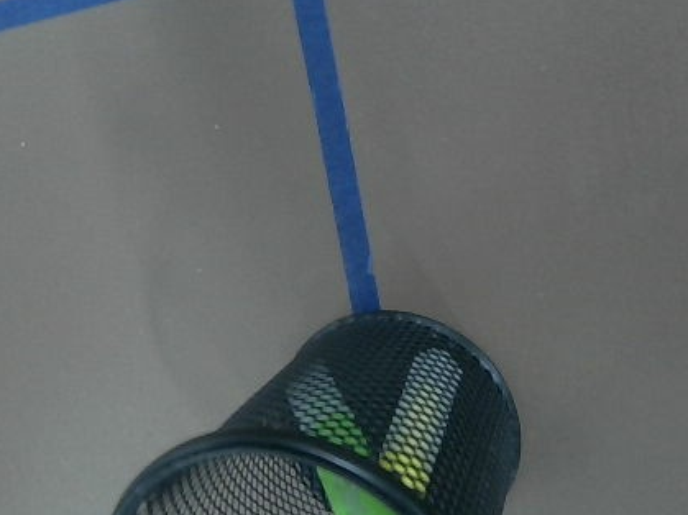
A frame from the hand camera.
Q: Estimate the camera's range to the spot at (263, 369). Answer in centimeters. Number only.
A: 26.6
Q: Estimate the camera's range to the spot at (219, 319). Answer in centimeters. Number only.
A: 26.6
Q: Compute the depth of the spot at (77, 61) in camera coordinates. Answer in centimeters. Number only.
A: 26.0
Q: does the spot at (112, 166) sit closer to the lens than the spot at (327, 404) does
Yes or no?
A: No.
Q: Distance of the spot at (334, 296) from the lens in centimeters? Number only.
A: 25.0
